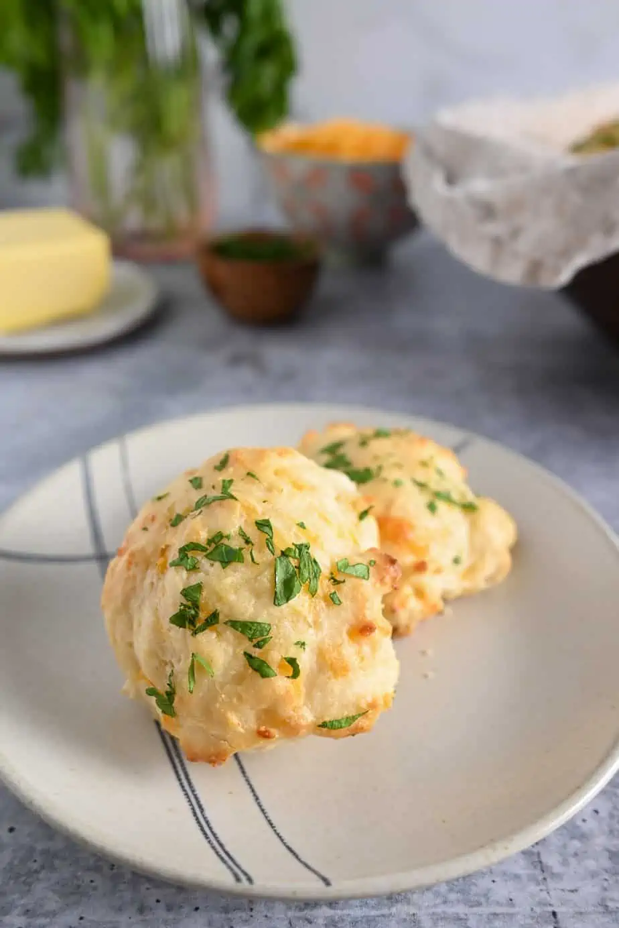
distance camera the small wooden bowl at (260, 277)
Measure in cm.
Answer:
74.0 cm.
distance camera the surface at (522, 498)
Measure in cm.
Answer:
52.9 cm.
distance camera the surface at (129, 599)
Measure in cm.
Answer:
44.4 cm.
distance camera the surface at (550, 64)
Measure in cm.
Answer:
97.0 cm.
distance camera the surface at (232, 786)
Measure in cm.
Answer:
42.1 cm.
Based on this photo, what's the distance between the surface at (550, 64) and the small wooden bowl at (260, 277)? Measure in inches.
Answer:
14.0 in.
